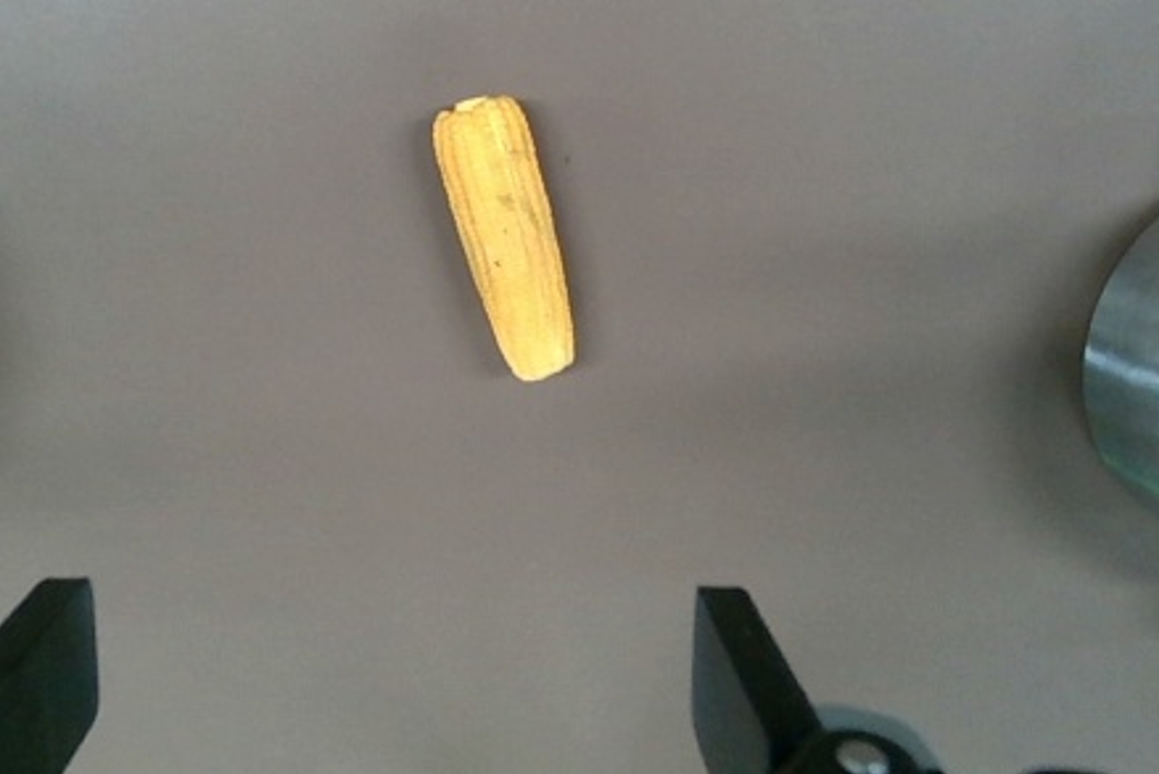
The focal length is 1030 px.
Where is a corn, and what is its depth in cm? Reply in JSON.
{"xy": [505, 239], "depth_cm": 53.5}
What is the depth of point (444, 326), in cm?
59.1
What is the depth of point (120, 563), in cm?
62.5
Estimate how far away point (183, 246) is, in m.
0.59
